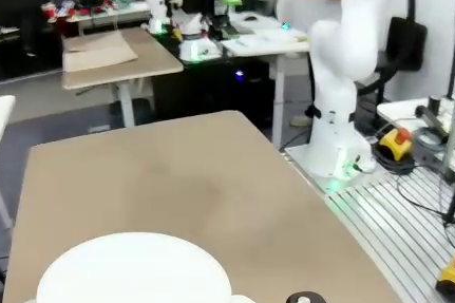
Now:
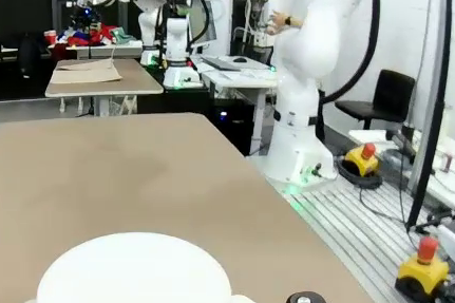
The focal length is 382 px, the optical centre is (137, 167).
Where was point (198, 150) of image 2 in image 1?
[249, 167]
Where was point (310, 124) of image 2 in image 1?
[350, 120]
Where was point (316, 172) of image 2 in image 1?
[356, 166]
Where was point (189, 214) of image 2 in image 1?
[260, 258]
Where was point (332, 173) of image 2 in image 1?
[370, 164]
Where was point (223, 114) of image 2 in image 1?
[239, 74]
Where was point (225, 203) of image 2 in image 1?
[289, 238]
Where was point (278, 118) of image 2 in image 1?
[318, 115]
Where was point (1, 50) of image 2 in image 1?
[1, 31]
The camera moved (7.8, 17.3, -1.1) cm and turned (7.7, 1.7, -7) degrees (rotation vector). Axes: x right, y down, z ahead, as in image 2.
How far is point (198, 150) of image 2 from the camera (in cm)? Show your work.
In image 1: (249, 167)
Lens distortion: small
Corrected for the turn = (249, 167) rotated by (-7.7, -1.7, 7) degrees = (234, 231)
Parallax in y = 231 - 150 = 81 px
Pixels from centre = 231 - 167 = 64 px
Depth = (focal length × move down - pixels from centre × move ahead) / parallax = (382 × 17.3 - 64 × (-1.1)) / 81 = (6608.6 - (-70.4)) / 81 = 6679 / 81 = 82.5 cm
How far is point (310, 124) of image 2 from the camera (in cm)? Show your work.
In image 1: (350, 120)
Lens distortion: too large to triangulate
Depth by eye ≈ 89.0 cm
